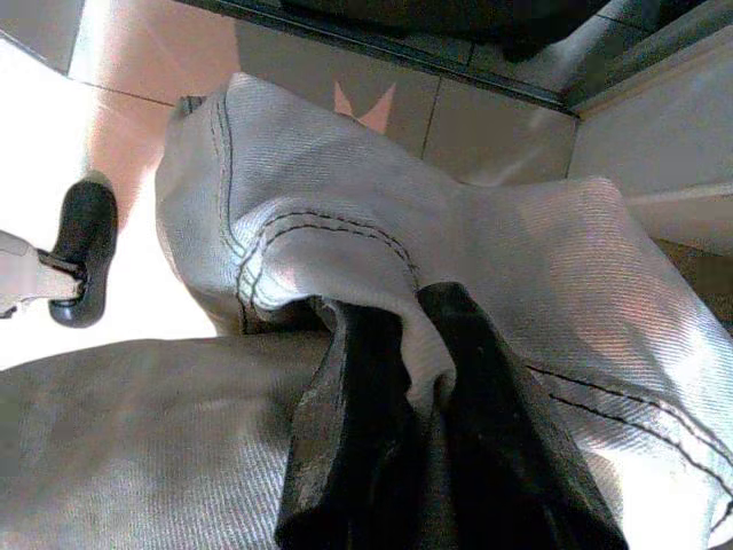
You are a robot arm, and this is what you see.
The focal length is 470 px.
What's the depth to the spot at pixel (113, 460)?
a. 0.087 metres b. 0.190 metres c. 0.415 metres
a. 0.087 metres
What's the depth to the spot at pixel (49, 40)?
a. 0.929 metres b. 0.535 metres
b. 0.535 metres
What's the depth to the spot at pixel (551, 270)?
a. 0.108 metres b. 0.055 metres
a. 0.108 metres
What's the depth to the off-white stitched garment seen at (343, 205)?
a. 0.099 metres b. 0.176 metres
a. 0.099 metres
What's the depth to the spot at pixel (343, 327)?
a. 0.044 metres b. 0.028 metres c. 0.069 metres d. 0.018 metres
c. 0.069 metres
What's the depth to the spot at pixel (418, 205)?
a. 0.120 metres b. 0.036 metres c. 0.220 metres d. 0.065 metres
a. 0.120 metres
